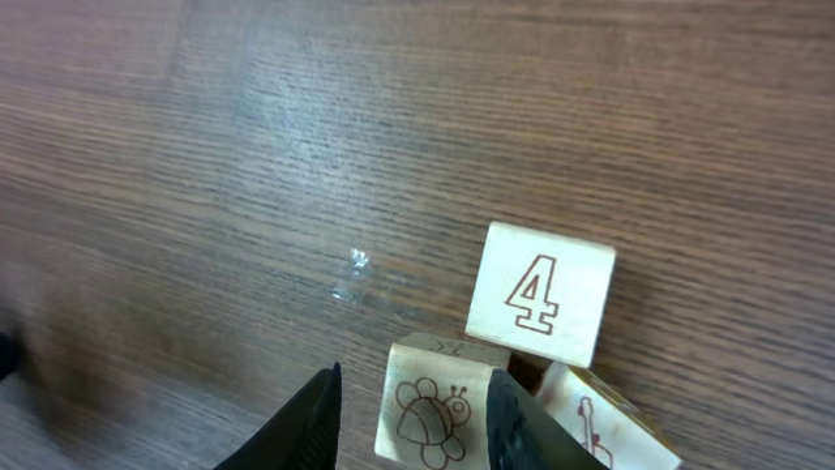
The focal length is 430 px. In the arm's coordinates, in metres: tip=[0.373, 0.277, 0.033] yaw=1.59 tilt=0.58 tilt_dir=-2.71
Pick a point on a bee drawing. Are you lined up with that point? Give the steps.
Bee drawing: at (431, 417)
Where the gripper would land: (426, 376)
Error right in the picture ≈ 0.002 m
Error up in the picture ≈ -0.009 m
Picture right, in the arm's axes = (cos(yaw), sin(yaw)) = (cos(1.59), sin(1.59)) = (-0.019, 1.000)
Picture up, in the arm's axes = (-sin(yaw), cos(yaw)) = (-1.000, -0.019)
Move = error right × picture right + error up × picture up = 0.002 × (-0.019, 1.000) + (-0.009) × (-1.000, -0.019) = (0.009, 0.002) m
Target = tip + move = (0.373, 0.277) + (0.009, 0.002) = (0.382, 0.279) m
Length of the move = √(0.009² + 0.002²) = 0.009 m
Lined up (within 0.02 m)? 0.009 < 0.02, so yes
